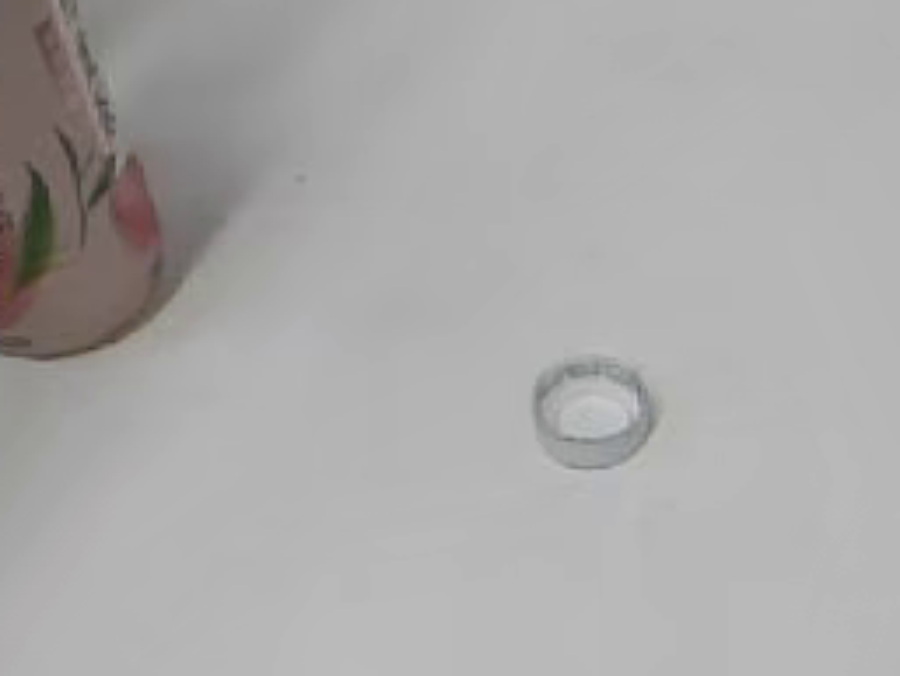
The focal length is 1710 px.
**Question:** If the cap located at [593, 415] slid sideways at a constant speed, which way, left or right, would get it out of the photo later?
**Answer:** left

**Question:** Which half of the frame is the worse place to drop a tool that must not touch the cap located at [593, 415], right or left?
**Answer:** right

